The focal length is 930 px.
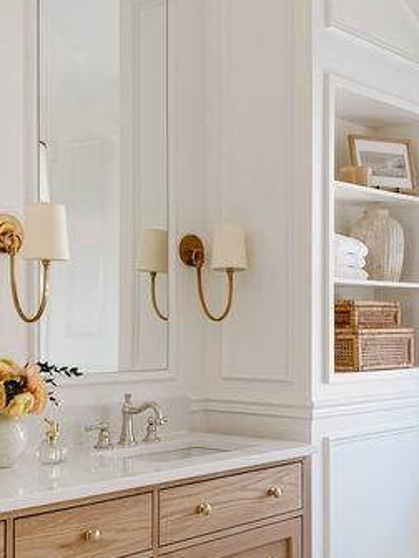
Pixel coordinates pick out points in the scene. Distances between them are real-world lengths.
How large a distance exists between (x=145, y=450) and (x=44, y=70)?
4.09ft

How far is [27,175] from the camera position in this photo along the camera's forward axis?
9.64ft

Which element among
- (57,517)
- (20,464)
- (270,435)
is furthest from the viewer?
(270,435)

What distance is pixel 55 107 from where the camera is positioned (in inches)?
119

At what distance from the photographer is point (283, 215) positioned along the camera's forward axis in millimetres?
3313

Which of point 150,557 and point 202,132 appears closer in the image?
point 150,557

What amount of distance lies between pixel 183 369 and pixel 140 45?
1.15 metres

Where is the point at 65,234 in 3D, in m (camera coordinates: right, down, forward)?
(-0.43, -0.13, 2.89)

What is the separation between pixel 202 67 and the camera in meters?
3.57

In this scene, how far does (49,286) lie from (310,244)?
0.90 meters

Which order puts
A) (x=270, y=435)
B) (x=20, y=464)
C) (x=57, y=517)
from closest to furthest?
1. (x=57, y=517)
2. (x=20, y=464)
3. (x=270, y=435)

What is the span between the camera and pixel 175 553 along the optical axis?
2596mm

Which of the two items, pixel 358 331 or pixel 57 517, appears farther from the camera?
pixel 358 331

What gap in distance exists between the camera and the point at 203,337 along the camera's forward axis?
11.5 ft

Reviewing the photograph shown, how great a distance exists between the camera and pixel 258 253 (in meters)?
3.37

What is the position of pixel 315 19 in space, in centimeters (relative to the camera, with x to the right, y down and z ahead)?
(37, -89, 328)

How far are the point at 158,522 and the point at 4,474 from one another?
1.43 feet

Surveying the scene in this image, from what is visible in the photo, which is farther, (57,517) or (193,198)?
(193,198)

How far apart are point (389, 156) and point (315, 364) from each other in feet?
3.62

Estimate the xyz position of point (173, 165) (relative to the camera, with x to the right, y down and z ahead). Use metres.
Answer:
(-0.13, -0.41, 3.43)

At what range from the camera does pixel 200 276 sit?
3.48m

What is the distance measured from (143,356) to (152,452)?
14.9 inches

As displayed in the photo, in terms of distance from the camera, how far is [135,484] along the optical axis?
8.11 feet
